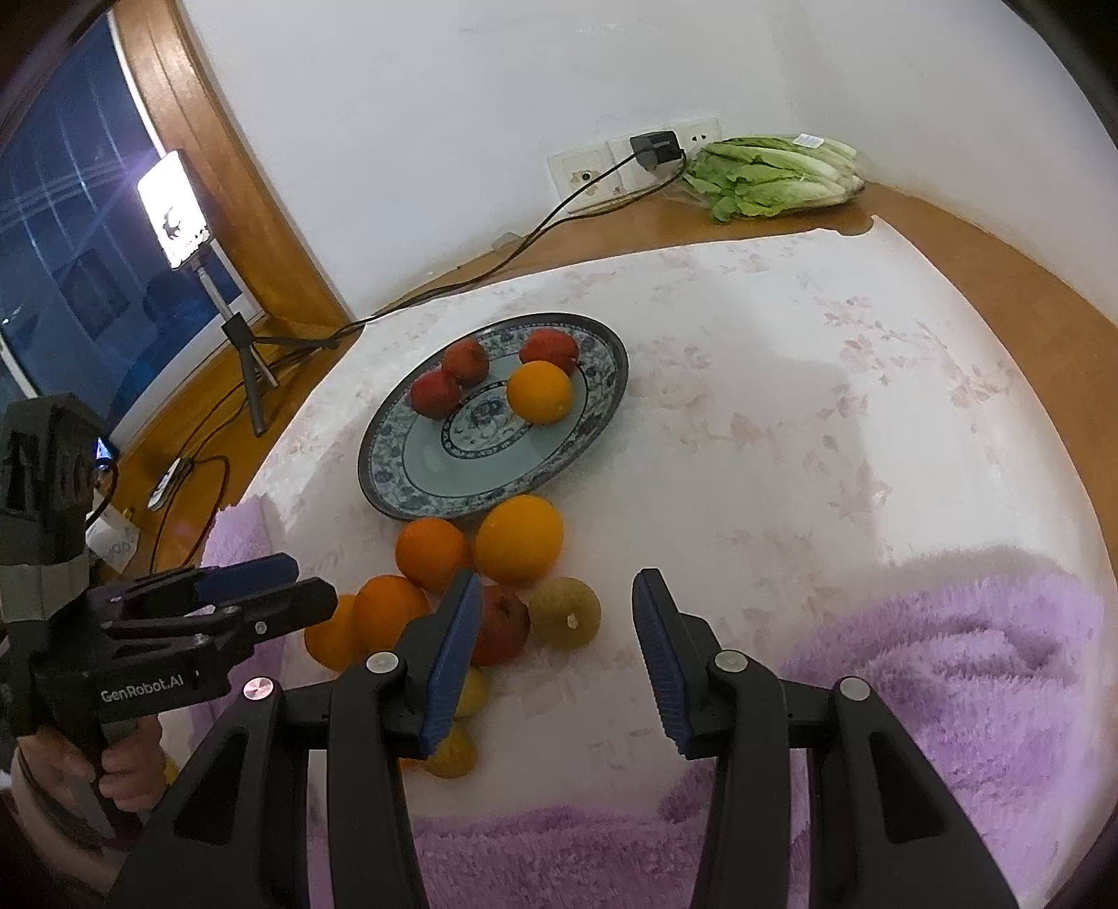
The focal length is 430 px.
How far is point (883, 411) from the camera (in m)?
0.168
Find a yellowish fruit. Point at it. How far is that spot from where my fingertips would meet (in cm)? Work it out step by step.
Where the fingertips would meet: at (563, 590), depth ≈ 12.9 cm
Yellowish fruit: at (564, 610), depth ≈ 14.6 cm
Ahead = object depth - fingertip depth = 14.6 - 12.9 = 1.7 cm
Right of the fingertips ≈ 0.1 cm
Down from the fingertips ≈ 1.3 cm
Total distance = √(ahead² + right² + down²) = √(1.7² + 0.1² + 1.3²) = 2.1 cm
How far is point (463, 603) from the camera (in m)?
0.101
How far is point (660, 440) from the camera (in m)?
0.210
